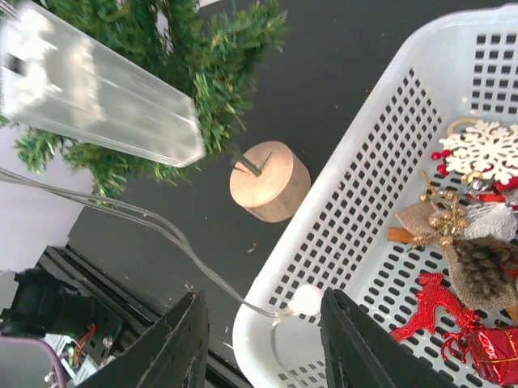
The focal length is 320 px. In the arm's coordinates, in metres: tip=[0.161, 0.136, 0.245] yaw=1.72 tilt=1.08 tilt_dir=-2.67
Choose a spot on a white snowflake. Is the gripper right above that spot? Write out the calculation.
White snowflake: pixel (486, 149)
Where the gripper would land: (407, 355)
Gap right in the image ~ 0.109 m
Gap up in the image ~ 0.165 m
Image right, in the arm's axes = (cos(yaw), sin(yaw)) = (cos(1.72), sin(1.72)) = (-0.149, 0.989)
Image up, in the arm's axes = (-sin(yaw), cos(yaw)) = (-0.989, -0.149)
Move = gap right * image right + gap up * image up = 0.109 * (-0.149, 0.989) + 0.165 * (-0.989, -0.149) = (-0.179, 0.083) m
Target = tip + move = (0.161, 0.136) + (-0.179, 0.083) = (-0.018, 0.219) m
Length of the move = sqrt((-0.179)**2 + 0.083**2) = 0.197 m
Lined up (within 0.02 m)? 0.197 >= 0.02, so no
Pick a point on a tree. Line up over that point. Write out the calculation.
Tree: pixel (207, 60)
Where the gripper would land: (407, 355)
Gap right in the image ~ -0.045 m
Gap up in the image ~ 0.156 m
Image right, in the arm's axes = (cos(yaw), sin(yaw)) = (cos(1.72), sin(1.72)) = (-0.149, 0.989)
Image up, in the arm's axes = (-sin(yaw), cos(yaw)) = (-0.989, -0.149)
Move = gap right * image right + gap up * image up = -0.045 * (-0.149, 0.989) + 0.156 * (-0.989, -0.149) = (-0.148, -0.068) m
Target = tip + move = (0.161, 0.136) + (-0.148, -0.068) = (0.013, 0.068) m
Length of the move = sqrt((-0.148)**2 + (-0.068)**2) = 0.163 m
Lined up to begin with (within 0.02 m)? 0.163 >= 0.02, so no
